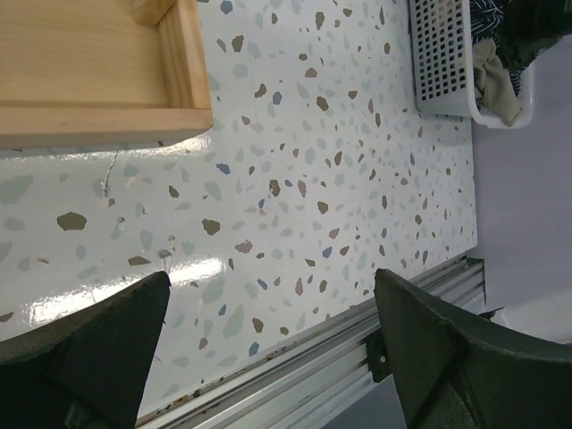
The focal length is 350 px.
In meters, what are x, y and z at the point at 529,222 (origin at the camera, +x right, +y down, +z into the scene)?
(0.456, 0.011, 0.660)

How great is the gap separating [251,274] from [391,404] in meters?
0.335

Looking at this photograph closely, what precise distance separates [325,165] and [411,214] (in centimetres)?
20.6

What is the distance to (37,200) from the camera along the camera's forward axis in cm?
24.7

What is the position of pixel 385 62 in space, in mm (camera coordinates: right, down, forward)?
(139, -230, 513)

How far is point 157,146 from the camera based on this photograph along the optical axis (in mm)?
302

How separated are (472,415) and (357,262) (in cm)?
40.7

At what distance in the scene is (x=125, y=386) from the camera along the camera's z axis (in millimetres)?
105

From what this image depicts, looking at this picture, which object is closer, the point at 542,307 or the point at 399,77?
the point at 542,307

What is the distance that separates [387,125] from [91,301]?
0.439m

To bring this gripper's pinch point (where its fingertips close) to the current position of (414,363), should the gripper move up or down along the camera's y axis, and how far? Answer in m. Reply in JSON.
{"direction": "down", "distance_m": 0.019}

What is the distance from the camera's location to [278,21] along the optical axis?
0.385 meters

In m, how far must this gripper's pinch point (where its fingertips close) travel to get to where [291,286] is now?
0.260

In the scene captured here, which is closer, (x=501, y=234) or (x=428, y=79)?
(x=428, y=79)

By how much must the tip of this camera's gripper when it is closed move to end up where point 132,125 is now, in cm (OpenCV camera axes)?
(-10.2, -8.8, 9.1)

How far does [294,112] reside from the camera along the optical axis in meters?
0.401

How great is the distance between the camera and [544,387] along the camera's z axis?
0.053 meters

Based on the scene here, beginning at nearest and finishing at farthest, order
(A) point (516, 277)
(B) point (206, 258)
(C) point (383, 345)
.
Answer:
(B) point (206, 258), (C) point (383, 345), (A) point (516, 277)

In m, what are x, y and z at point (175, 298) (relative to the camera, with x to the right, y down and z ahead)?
(-0.105, 0.074, 0.314)

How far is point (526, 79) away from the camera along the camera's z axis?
24.20 inches

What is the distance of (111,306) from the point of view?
102 mm

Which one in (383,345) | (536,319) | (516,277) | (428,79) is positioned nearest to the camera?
(536,319)

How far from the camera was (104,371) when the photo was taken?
3.65 inches

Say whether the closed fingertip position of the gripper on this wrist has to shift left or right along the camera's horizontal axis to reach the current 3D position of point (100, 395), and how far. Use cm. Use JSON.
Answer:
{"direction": "left", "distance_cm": 4.2}

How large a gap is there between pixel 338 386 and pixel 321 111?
0.353 meters

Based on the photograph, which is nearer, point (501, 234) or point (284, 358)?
point (284, 358)

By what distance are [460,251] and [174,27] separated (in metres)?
0.628
